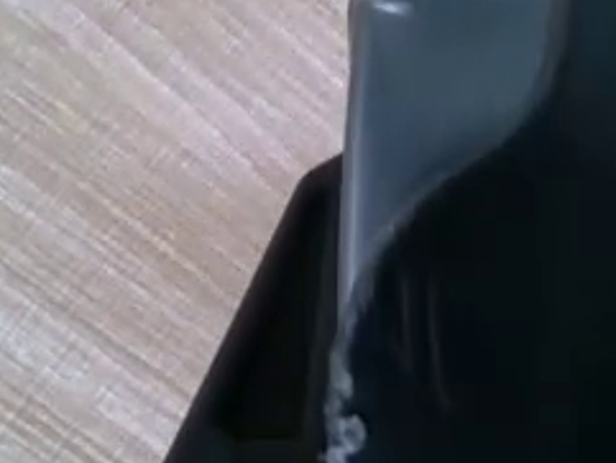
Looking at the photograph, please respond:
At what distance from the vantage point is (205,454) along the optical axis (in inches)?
3.20

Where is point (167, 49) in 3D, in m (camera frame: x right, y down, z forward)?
(-0.039, -0.052, 0.242)

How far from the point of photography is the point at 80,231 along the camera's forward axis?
238 millimetres

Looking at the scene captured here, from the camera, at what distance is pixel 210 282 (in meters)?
0.244

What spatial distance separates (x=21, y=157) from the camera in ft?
0.773

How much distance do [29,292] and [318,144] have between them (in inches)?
3.53

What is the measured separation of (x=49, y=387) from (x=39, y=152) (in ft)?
0.210

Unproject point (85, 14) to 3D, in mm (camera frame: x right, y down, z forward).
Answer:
(-60, -60, 238)

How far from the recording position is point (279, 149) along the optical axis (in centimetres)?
24.7

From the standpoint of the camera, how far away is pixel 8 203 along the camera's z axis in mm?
235

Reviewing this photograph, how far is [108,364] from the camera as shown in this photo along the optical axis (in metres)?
0.239

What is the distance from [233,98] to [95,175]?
0.144ft

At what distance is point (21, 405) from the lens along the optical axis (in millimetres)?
236

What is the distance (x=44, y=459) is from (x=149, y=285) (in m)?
0.054

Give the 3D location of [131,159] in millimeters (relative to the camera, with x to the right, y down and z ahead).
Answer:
(-48, -20, 240)

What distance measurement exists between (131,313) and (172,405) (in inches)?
1.12

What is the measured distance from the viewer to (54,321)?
237 mm

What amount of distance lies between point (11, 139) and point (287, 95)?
0.076 m
